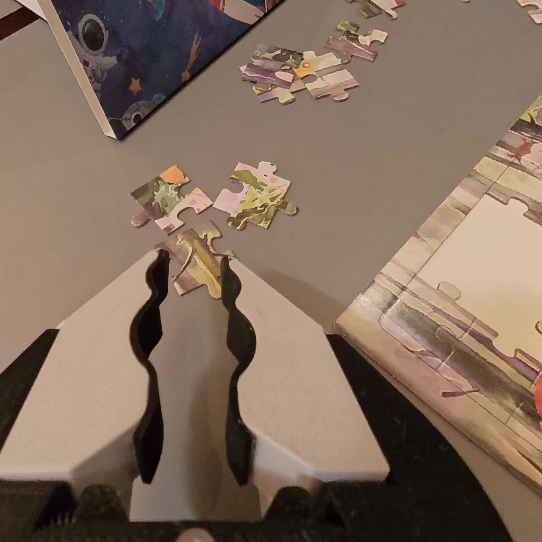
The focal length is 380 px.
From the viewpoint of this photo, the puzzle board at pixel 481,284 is 0.20m away.
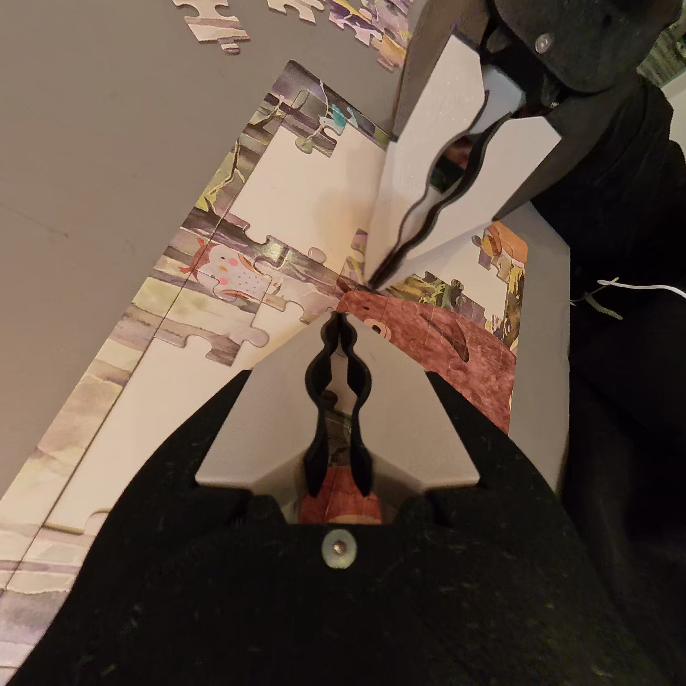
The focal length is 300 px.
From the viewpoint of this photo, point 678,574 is 0.16m away.
